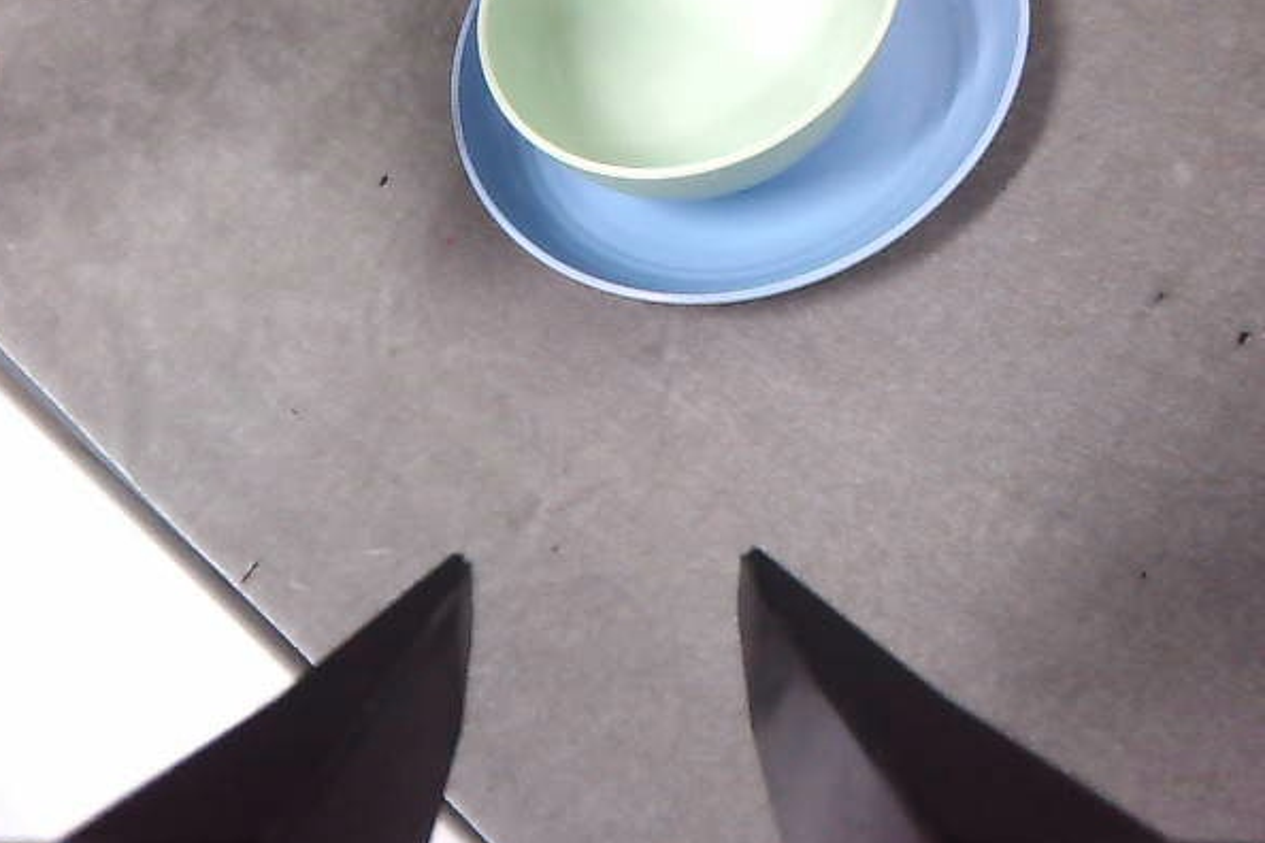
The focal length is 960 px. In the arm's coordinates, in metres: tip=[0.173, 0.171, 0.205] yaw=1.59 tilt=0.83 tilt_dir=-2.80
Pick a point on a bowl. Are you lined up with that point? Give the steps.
Bowl: at (691, 5)
Where the gripper would land, going straight down: (800, 689)
Error right in the picture ≈ -0.018 m
Error up in the picture ≈ 0.240 m
Picture right, in the arm's axes = (cos(yaw), sin(yaw)) = (cos(1.59), sin(1.59)) = (-0.019, 1.000)
Picture up, in the arm's axes = (-sin(yaw), cos(yaw)) = (-1.000, -0.019)
Move = error right × picture right + error up × picture up = -0.018 × (-0.019, 1.000) + 0.240 × (-1.000, -0.019) = (-0.240, -0.023) m
Goal = tip + move = (0.173, 0.171) + (-0.240, -0.023) = (-0.067, 0.148) m
Length of the move = √((-0.240)² + (-0.023)²) = 0.241 m
Lined up (within 0.02 m)? 0.241 ≥ 0.02, so no
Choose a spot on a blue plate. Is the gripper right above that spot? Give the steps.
Blue plate: at (940, 86)
Where the gripper would land, going straight down: (800, 689)
Error right in the picture ≈ 0.064 m
Error up in the picture ≈ 0.191 m
Picture right, in the arm's axes = (cos(yaw), sin(yaw)) = (cos(1.59), sin(1.59)) = (-0.019, 1.000)
Picture up, in the arm's axes = (-sin(yaw), cos(yaw)) = (-1.000, -0.019)
Move = error right × picture right + error up × picture up = 0.064 × (-0.019, 1.000) + 0.191 × (-1.000, -0.019) = (-0.192, 0.060) m
Goal = tip + move = (0.173, 0.171) + (-0.192, 0.060) = (-0.019, 0.231) m
Length of the move = √((-0.192)² + 0.060²) = 0.201 m
Lined up (within 0.02 m)? 0.201 ≥ 0.02, so no
